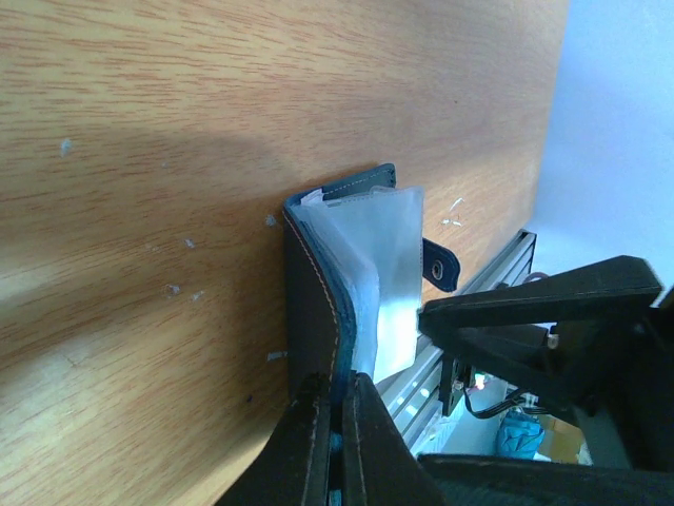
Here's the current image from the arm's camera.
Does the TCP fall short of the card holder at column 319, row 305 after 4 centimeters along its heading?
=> No.
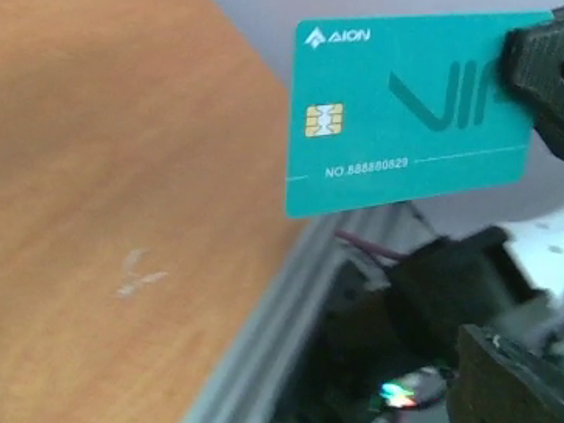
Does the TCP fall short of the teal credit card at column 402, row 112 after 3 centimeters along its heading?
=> Yes.
